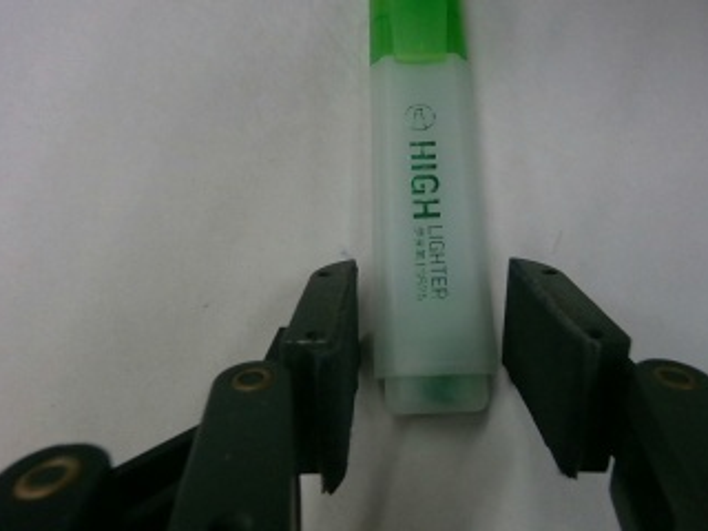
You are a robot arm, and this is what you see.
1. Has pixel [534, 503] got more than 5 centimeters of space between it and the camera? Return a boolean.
true
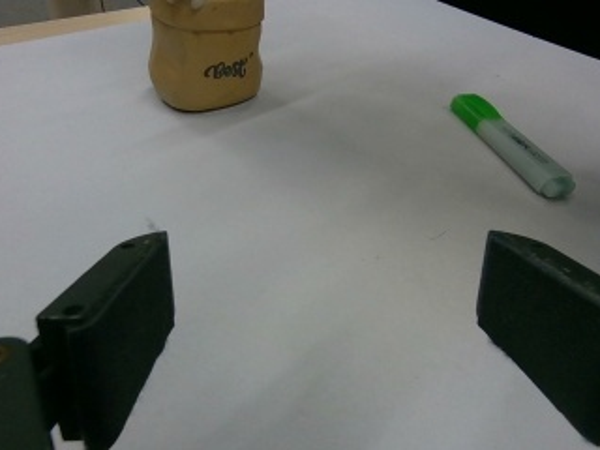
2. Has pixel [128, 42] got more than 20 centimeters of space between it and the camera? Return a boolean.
true
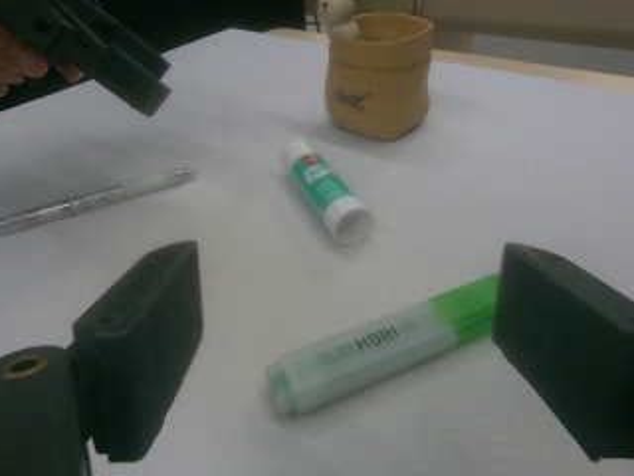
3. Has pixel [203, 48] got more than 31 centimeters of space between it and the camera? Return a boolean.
true
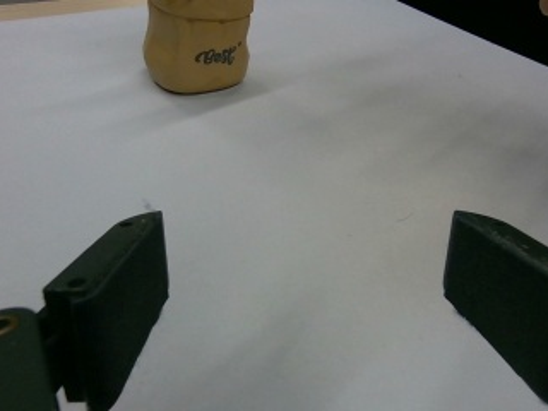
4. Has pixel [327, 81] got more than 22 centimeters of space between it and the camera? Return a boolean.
true
